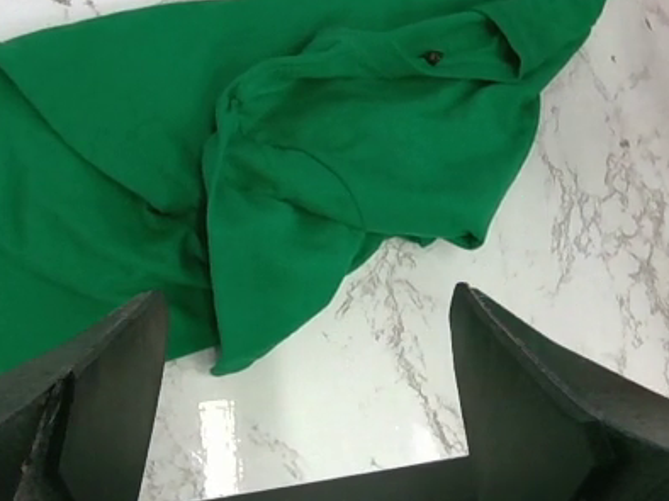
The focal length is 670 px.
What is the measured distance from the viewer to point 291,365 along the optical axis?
38.3cm

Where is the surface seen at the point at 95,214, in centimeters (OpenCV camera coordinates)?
(-12.7, -1.9, 34.9)

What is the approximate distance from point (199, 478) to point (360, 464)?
9.6 cm

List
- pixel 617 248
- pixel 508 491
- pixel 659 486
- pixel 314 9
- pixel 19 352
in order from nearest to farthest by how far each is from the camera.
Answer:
pixel 659 486, pixel 508 491, pixel 19 352, pixel 314 9, pixel 617 248

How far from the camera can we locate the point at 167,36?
0.393 meters

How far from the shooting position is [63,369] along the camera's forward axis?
9.7cm

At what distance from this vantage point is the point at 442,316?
17.37 inches

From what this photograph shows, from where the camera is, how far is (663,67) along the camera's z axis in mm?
633

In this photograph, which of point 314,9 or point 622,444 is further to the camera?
point 314,9

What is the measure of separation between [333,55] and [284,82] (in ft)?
0.137

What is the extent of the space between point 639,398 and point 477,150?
38.2cm

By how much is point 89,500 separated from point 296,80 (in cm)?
32.9

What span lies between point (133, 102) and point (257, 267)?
0.409 feet

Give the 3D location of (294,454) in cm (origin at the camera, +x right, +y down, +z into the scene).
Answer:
(-2.2, 11.3, 37.2)

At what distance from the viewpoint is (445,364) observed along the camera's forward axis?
434mm

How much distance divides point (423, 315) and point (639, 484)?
370 mm

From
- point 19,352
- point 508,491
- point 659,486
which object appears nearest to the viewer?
point 659,486

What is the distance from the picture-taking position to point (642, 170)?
1.894 feet

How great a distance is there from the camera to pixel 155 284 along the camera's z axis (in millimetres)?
351

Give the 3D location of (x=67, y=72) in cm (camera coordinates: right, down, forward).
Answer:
(-14.9, -9.9, 36.0)

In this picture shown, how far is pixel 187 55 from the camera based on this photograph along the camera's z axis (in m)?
0.398

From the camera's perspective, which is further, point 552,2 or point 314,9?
point 552,2

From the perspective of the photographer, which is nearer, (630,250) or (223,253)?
(223,253)
